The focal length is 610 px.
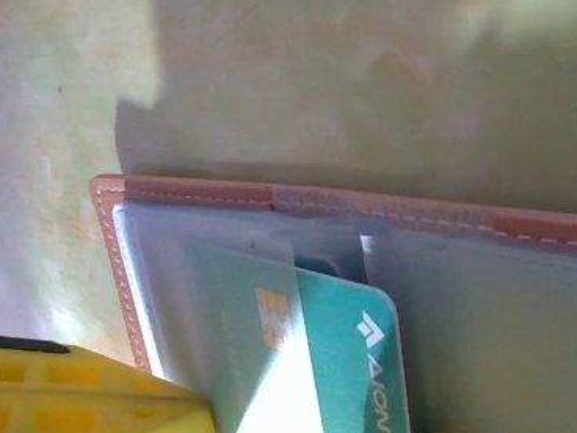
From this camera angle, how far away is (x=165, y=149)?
12.9 centimetres

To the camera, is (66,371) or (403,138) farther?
(66,371)

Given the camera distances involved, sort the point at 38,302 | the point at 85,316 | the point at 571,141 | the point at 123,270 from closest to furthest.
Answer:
the point at 571,141, the point at 123,270, the point at 85,316, the point at 38,302

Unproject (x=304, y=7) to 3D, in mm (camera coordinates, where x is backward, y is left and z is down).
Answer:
(-90, -3, -30)

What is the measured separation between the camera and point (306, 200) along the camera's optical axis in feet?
0.329

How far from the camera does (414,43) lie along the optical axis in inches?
3.05

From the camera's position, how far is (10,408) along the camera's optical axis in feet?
0.372

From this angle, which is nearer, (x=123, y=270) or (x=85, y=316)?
(x=123, y=270)

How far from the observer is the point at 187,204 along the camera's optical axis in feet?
0.403

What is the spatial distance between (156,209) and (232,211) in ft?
0.078

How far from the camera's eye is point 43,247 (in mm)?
196

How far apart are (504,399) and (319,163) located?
0.148 feet

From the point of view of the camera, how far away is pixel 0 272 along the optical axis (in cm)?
23.5

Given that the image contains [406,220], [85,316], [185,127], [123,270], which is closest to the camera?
[406,220]

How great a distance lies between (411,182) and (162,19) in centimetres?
5.9

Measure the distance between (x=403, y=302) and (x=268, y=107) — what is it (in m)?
0.039

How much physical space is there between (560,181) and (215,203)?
2.64 inches

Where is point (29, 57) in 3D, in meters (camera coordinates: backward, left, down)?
(-0.161, 0.063, -0.039)

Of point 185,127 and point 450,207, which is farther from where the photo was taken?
point 185,127

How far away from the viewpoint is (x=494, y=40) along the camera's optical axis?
0.228ft

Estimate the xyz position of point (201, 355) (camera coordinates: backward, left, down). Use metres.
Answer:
(-0.127, 0.017, 0.028)

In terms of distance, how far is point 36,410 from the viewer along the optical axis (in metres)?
0.114
